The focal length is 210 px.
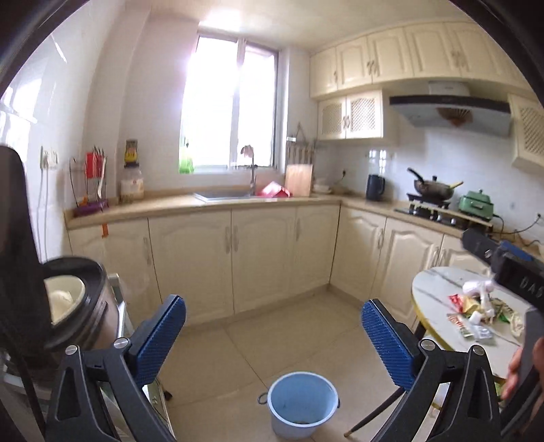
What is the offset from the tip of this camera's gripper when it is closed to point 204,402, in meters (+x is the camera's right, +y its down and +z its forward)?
(-0.328, 0.742, 0.659)

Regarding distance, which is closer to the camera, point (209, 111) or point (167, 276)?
point (167, 276)

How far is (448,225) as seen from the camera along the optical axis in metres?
0.908

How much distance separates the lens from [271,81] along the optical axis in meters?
1.713

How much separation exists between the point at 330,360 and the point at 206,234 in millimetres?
984

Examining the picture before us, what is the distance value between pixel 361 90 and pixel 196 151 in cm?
144.8

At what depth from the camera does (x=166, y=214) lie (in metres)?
0.938

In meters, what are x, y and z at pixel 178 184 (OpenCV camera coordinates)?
(-0.699, -0.401, 1.470)

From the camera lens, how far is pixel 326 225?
1.507 metres

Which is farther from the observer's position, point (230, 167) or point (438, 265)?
point (230, 167)

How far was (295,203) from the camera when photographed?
51.81 inches

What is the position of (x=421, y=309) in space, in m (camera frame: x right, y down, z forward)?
(0.377, 0.179, 0.446)

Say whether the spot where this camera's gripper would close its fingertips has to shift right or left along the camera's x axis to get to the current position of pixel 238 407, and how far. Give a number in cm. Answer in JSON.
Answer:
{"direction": "left", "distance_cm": 16.5}

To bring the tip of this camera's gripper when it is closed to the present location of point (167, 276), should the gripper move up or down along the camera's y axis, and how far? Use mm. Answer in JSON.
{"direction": "down", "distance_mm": 156}

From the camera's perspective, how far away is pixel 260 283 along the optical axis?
1345mm

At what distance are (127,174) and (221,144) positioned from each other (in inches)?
31.61

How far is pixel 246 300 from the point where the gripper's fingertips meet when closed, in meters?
1.243

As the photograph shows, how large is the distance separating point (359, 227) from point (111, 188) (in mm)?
1672

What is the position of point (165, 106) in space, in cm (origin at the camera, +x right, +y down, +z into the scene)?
(-80.2, -98.5, 125.4)

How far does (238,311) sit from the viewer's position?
4.285 ft

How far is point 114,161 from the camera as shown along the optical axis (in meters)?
1.094

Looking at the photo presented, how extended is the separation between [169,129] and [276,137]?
96.0cm

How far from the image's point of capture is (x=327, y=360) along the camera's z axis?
3.616 feet

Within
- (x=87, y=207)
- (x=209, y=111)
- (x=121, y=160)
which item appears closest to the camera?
(x=87, y=207)

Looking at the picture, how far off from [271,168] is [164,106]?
1.072 m

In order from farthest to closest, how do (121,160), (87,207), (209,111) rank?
(209,111)
(121,160)
(87,207)
